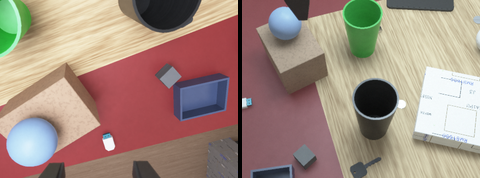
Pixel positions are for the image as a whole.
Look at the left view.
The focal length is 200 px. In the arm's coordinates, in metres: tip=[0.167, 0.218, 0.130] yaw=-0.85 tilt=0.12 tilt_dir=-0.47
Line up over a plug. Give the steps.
Plug: at (108, 141)
Where the gripper would land: (82, 67)
Offset right in the picture ≈ 0.042 m
Offset up in the picture ≈ -0.143 m
Picture right, in the arm's axes = (cos(yaw), sin(yaw)) = (cos(-0.85), sin(-0.85)) = (0.660, -0.751)
Picture up, in the arm's axes = (-sin(yaw), cos(yaw)) = (0.751, 0.660)
Move = offset right · picture right + offset up · picture up = 0.042 · (0.660, -0.751) + (-0.143) · (0.751, 0.660) = (-0.080, -0.126) m
New position = tip + move = (0.167, 0.218) + (-0.080, -0.126) = (0.087, 0.092) m
Length of the move = √((-0.080)² + (-0.126)²) = 0.149 m
Lined up to begin with (within 0.02 m)? 0.149 ≥ 0.02, so no
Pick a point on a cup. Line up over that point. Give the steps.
Cup: at (1, 20)
Where the gripper would land: (82, 67)
Offset right in the picture ≈ -0.108 m
Offset up in the picture ≈ 0.070 m
Picture right, in the arm's axes = (cos(yaw), sin(yaw)) = (cos(-0.85), sin(-0.85)) = (0.660, -0.751)
Picture up, in the arm's axes = (-sin(yaw), cos(yaw)) = (0.751, 0.660)
Move = offset right · picture right + offset up · picture up = -0.108 · (0.660, -0.751) + 0.070 · (0.751, 0.660) = (-0.019, 0.127) m
New position = tip + move = (0.167, 0.218) + (-0.019, 0.127) = (0.148, 0.345) m
Length of the move = √((-0.019)² + 0.127²) = 0.128 m
Lined up to begin with (within 0.02 m)? 0.128 ≥ 0.02, so no
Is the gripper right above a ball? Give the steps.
Ball: at (32, 142)
Where the gripper would land: (82, 67)
Offset right in the picture ≈ -0.060 m
Offset up in the picture ≈ -0.044 m
Picture right, in the arm's axes = (cos(yaw), sin(yaw)) = (cos(-0.85), sin(-0.85)) = (0.660, -0.751)
Picture up, in the arm's axes = (-sin(yaw), cos(yaw)) = (0.751, 0.660)
Move = offset right · picture right + offset up · picture up = -0.060 · (0.660, -0.751) + (-0.044) · (0.751, 0.660) = (-0.073, 0.016) m
New position = tip + move = (0.167, 0.218) + (-0.073, 0.016) = (0.094, 0.234) m
Length of the move = √((-0.073)² + 0.016²) = 0.075 m
Lined up (within 0.02 m)? 0.075 ≥ 0.02, so no
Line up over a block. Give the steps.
Block: at (167, 75)
Where the gripper would land: (82, 67)
Offset right in the picture ≈ 0.138 m
Offset up in the picture ≈ -0.012 m
Picture right, in the arm's axes = (cos(yaw), sin(yaw)) = (cos(-0.85), sin(-0.85)) = (0.660, -0.751)
Picture up, in the arm's axes = (-sin(yaw), cos(yaw)) = (0.751, 0.660)
Move = offset right · picture right + offset up · picture up = 0.138 · (0.660, -0.751) + (-0.012) · (0.751, 0.660) = (0.082, -0.112) m
New position = tip + move = (0.167, 0.218) + (0.082, -0.112) = (0.249, 0.106) m
Length of the move = √(0.082² + (-0.112)²) = 0.139 m
Lined up to begin with (within 0.02 m)? 0.139 ≥ 0.02, so no
